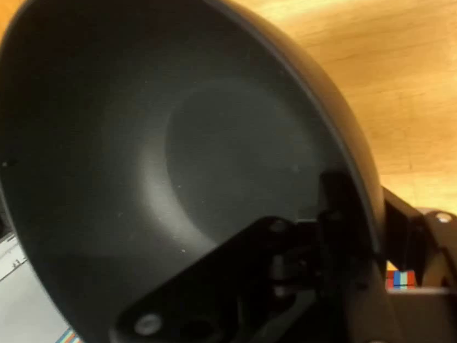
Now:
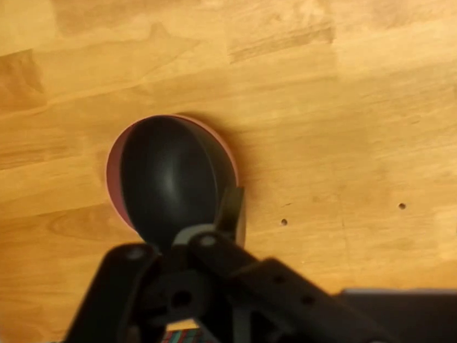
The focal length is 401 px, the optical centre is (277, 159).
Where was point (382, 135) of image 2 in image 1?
out of view
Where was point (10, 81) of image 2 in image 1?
[16, 1]
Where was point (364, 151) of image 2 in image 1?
[443, 71]
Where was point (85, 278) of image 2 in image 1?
hidden
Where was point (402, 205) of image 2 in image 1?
out of view
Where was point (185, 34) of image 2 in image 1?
out of view
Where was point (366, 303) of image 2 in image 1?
on the gripper
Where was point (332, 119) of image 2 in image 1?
[398, 28]
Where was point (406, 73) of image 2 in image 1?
out of view
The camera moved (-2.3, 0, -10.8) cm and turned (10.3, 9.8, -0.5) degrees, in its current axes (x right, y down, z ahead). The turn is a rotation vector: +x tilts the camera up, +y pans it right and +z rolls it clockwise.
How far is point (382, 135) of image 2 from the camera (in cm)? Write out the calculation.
In image 1: out of view, so can't triangulate
Depth ≈ 51.4 cm
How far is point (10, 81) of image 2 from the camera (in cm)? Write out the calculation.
In image 1: (16, 1)
Lens distortion: small
With the camera's turn undone = (16, 1) rotated by (-10.3, -9.8, 0.5) degrees = (-74, 62)
Parallax in x = -74 - 10 = -84 px
Pixels from centre = -74 - 277 = -351 px
Depth = (focal length · move right - pixels from centre · move ahead) / parallax = (401 · (-2.3) - (-351) · (-10.8)) / (-84) = (-922.3 - 3790.8) / (-84) = -4713.1 / (-84) = 56.1 cm
